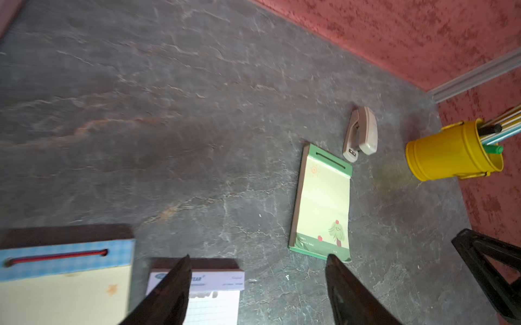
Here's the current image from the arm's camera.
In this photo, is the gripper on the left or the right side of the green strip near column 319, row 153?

Left

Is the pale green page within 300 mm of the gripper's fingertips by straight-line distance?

Yes

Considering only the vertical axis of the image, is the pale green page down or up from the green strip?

Down

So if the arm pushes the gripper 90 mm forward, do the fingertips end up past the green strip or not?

No

